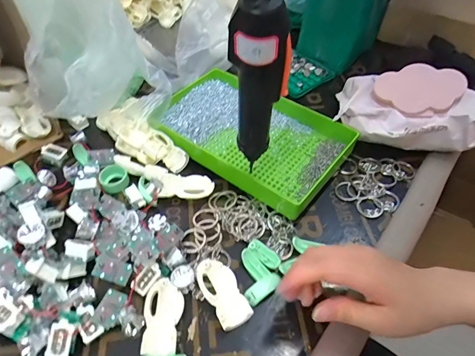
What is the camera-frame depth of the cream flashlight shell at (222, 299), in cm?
33.4
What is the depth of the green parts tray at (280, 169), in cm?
45.6
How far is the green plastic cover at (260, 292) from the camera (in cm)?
34.0
